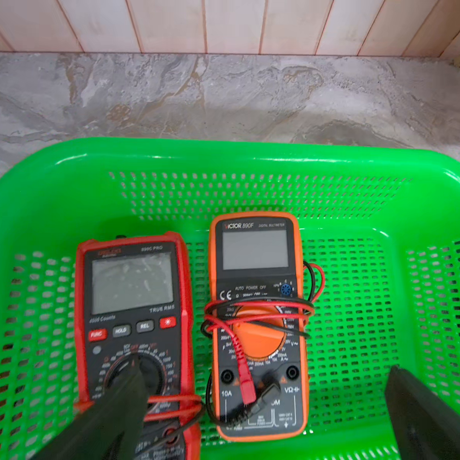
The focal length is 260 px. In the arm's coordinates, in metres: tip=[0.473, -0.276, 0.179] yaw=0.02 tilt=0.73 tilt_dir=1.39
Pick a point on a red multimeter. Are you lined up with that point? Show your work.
Red multimeter: at (133, 303)
Going straight down, the gripper lands at: (242, 342)
Offset right in the image ≈ -0.078 m
Offset up in the image ≈ 0.028 m
Image right, in the arm's axes = (cos(yaw), sin(yaw)) = (cos(0.02), sin(0.02)) = (1.000, 0.020)
Image up, in the arm's axes = (-sin(yaw), cos(yaw)) = (-0.020, 1.000)
Move = offset right * image right + offset up * image up = -0.078 * (1.000, 0.020) + 0.028 * (-0.020, 1.000) = (-0.079, 0.026) m
Goal = tip + move = (0.473, -0.276) + (-0.079, 0.026) = (0.394, -0.250) m
Distance to move = sqrt((-0.079)^2 + 0.026^2) = 0.083 m
Lined up (within 0.02 m)? 0.083 >= 0.02, so no
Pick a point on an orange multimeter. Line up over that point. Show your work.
Orange multimeter: at (257, 319)
Going straight down, the gripper lands at: (242, 342)
Offset right in the image ≈ 0.010 m
Offset up in the image ≈ 0.016 m
Image right, in the arm's axes = (cos(yaw), sin(yaw)) = (cos(0.02), sin(0.02)) = (1.000, 0.020)
Image up, in the arm's axes = (-sin(yaw), cos(yaw)) = (-0.020, 1.000)
Move = offset right * image right + offset up * image up = 0.010 * (1.000, 0.020) + 0.016 * (-0.020, 1.000) = (0.010, 0.016) m
Goal = tip + move = (0.473, -0.276) + (0.010, 0.016) = (0.483, -0.260) m
Distance to move = sqrt(0.010^2 + 0.016^2) = 0.019 m
Lined up to begin with (within 0.02 m)? 0.019 < 0.02, so yes
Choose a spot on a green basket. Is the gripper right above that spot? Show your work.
Green basket: at (441, 247)
Going straight down, the gripper lands at: (242, 342)
Offset right in the image ≈ 0.186 m
Offset up in the image ≈ 0.073 m
Image right, in the arm's axes = (cos(yaw), sin(yaw)) = (cos(0.02), sin(0.02)) = (1.000, 0.020)
Image up, in the arm's axes = (-sin(yaw), cos(yaw)) = (-0.020, 1.000)
Move = offset right * image right + offset up * image up = 0.186 * (1.000, 0.020) + 0.073 * (-0.020, 1.000) = (0.185, 0.077) m
Goal = tip + move = (0.473, -0.276) + (0.185, 0.077) = (0.658, -0.199) m
Distance to move = sqrt(0.185^2 + 0.077^2) = 0.200 m
Lined up (within 0.02 m)? 0.200 >= 0.02, so no
